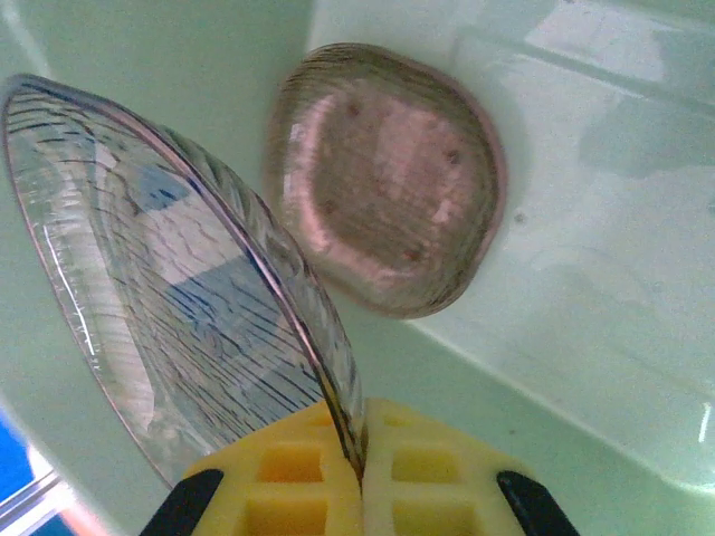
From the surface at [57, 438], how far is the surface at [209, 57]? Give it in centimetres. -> Around 18.7 cm.
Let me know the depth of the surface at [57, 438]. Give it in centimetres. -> Around 18.4 cm.
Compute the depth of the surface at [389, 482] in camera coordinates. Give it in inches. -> Around 2.4 in.
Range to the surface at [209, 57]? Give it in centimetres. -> Around 21.5 cm.
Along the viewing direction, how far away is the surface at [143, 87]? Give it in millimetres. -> Around 198 mm.
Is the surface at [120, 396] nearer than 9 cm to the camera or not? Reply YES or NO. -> NO.
